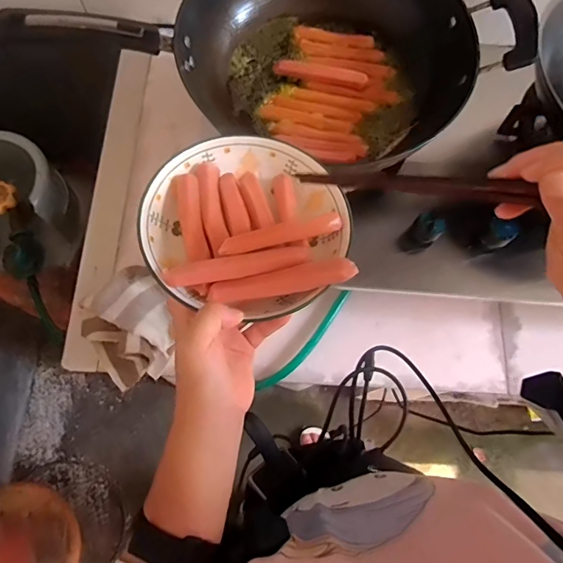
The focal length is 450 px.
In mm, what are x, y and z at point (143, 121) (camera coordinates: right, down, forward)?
(-243, -282, 791)

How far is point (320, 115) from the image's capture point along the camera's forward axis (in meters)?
0.575

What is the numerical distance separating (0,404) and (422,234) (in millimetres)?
1199

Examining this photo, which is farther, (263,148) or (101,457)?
(101,457)

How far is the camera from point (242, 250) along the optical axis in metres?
0.380

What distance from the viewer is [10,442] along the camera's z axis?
4.128 ft

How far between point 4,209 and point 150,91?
324mm

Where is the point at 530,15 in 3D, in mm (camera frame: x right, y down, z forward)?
(279, -298, 504)

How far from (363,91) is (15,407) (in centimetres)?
125.7

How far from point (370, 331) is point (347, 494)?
0.974 feet

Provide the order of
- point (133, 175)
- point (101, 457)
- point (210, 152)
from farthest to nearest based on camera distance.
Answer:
point (101, 457) → point (133, 175) → point (210, 152)

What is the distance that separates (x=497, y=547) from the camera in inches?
10.81

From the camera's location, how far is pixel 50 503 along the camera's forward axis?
983mm

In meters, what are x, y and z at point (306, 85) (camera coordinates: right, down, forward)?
(0.033, -0.260, 0.597)

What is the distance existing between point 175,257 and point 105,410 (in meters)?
1.104

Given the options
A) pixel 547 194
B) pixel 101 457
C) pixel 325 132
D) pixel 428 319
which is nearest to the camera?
pixel 547 194

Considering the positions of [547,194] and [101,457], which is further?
[101,457]

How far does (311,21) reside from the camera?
2.059 feet

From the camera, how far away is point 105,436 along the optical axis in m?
1.323

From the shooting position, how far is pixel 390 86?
59.1 cm

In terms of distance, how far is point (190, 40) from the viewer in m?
0.541

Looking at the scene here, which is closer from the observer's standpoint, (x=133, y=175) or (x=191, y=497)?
(x=191, y=497)

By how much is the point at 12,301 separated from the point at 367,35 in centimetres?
79.3
